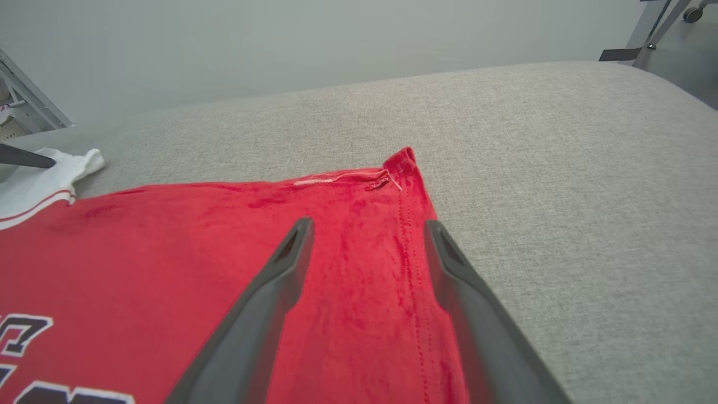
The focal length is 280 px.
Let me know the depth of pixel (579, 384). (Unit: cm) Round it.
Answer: 11
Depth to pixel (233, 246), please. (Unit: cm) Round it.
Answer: 16
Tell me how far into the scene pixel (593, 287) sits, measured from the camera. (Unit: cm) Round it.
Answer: 13
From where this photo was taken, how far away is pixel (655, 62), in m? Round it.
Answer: 0.43
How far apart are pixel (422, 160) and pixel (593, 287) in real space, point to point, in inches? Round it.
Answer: 5
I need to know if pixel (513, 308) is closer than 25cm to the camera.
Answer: yes
